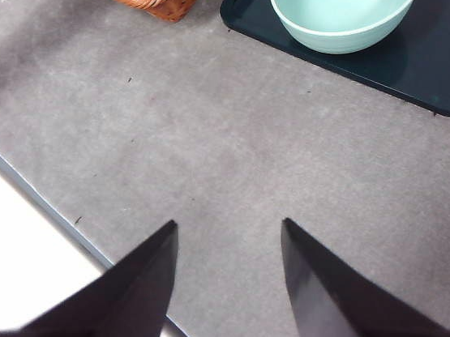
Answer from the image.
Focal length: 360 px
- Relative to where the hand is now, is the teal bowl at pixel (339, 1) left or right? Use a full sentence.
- To reach the teal bowl at pixel (339, 1), the hand has to go right.
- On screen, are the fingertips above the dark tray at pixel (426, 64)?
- No.
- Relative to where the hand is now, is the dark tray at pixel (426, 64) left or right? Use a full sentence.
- To reach the dark tray at pixel (426, 64), the hand has to go right.
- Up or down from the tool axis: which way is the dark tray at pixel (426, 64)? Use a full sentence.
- In the tool frame, the vertical direction toward the dark tray at pixel (426, 64) is up.
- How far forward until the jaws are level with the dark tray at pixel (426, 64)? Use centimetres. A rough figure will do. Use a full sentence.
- Counting only the direction the gripper points, the dark tray at pixel (426, 64) is ahead of the jaw tips by 21 cm.
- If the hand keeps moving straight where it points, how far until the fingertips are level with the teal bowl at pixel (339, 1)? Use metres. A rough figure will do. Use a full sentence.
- Along the gripper's pointing direction, the teal bowl at pixel (339, 1) lies ahead of the fingertips by 0.28 m.
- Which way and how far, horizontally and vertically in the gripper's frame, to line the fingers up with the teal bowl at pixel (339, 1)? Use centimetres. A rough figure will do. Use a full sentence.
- The in-plane displacement from the gripper axis to the teal bowl at pixel (339, 1) amounts to 11 cm right and 7 cm up.
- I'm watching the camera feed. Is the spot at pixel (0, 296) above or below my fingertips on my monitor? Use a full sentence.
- The spot at pixel (0, 296) appears below the fingertips in the frame.
